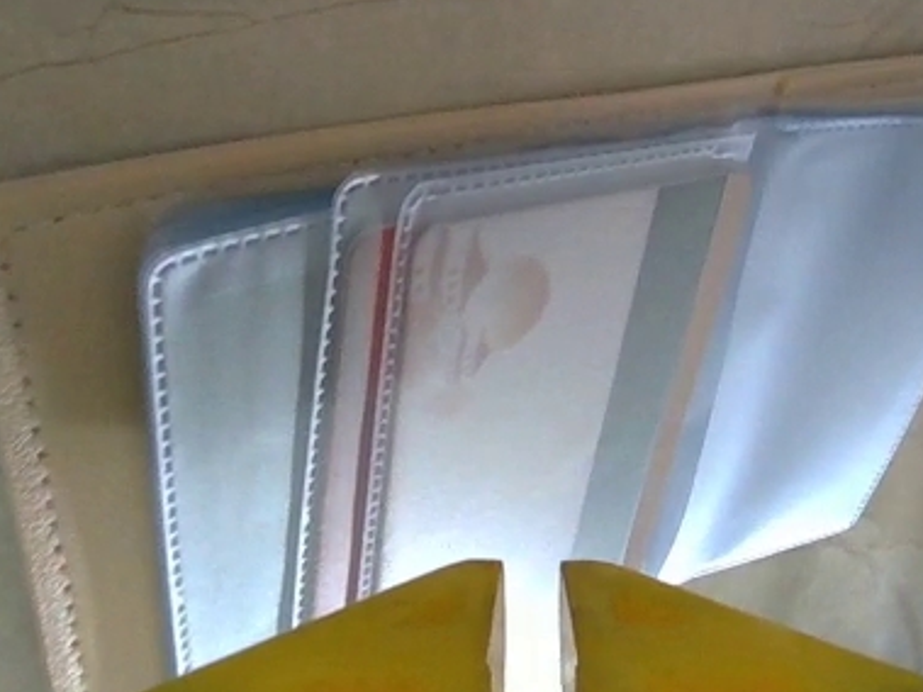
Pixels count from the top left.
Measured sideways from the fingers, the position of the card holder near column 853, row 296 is 57 mm to the right.
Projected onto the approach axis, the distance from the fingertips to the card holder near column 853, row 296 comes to 78 mm.
